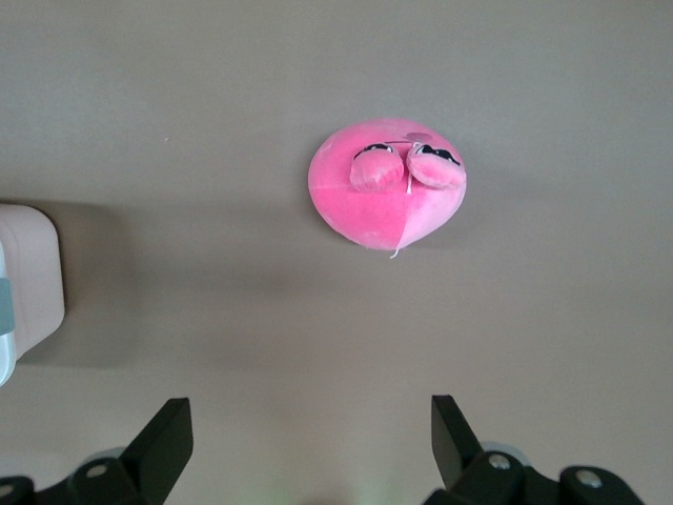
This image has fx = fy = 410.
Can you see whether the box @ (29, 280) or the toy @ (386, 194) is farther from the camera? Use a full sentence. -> Depth comparison of the box @ (29, 280) and the toy @ (386, 194): the farther is the box.
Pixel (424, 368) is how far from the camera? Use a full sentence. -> Measured from the camera, pixel (424, 368) is 624 millimetres away.
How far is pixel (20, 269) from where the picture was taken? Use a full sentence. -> Pixel (20, 269) sits 492 millimetres from the camera.
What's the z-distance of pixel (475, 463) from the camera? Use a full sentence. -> Pixel (475, 463) sits 107 millimetres from the camera.
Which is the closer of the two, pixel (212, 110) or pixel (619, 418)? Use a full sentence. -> In this photo, of pixel (212, 110) and pixel (619, 418), the one closer to the camera is pixel (212, 110).
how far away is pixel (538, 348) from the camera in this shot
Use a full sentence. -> Measured from the camera, pixel (538, 348) is 613 millimetres away.
